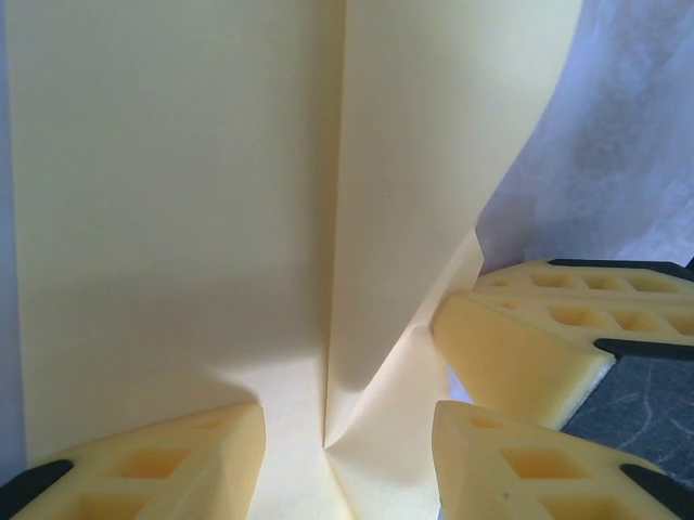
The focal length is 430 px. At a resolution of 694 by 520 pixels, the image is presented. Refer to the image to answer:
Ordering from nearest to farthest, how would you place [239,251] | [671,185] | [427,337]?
[239,251] → [427,337] → [671,185]

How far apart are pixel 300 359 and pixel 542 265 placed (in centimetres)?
7.8

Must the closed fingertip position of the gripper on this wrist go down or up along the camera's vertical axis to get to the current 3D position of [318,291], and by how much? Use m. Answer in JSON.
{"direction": "up", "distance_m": 0.029}

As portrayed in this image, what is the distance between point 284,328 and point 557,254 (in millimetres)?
107

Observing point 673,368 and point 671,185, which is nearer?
point 673,368

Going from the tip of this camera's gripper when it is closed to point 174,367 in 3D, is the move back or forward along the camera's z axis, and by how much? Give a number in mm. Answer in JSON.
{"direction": "back", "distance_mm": 20}

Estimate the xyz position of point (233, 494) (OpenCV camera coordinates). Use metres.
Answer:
(-0.020, 0.043, 0.079)

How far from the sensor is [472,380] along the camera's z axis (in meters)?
0.102

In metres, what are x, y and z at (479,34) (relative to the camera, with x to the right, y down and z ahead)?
(0.028, -0.046, 0.085)

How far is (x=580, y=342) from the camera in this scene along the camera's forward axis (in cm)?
7.9

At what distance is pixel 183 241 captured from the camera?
6.6 cm

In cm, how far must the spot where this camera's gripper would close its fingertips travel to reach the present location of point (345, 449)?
2.5

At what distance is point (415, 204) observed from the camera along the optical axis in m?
0.092

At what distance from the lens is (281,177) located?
0.071 m

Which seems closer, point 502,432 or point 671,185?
point 502,432

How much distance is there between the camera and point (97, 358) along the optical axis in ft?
0.215

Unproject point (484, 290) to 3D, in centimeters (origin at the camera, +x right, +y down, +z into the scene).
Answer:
(3.7, 0.7, 11.0)

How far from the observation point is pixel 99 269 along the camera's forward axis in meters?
0.061

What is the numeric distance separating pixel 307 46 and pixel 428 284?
63mm

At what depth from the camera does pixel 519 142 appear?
0.355 ft

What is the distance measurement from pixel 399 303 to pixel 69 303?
67mm

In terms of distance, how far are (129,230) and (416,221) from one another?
5.8 cm

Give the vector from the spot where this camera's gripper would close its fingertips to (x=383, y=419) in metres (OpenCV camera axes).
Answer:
(0.011, 0.009, 0.025)

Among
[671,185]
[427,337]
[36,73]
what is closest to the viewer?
[36,73]

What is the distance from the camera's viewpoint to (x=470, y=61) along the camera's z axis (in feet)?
0.282

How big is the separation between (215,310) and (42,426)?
0.101 feet

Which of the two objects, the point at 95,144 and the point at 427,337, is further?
the point at 427,337
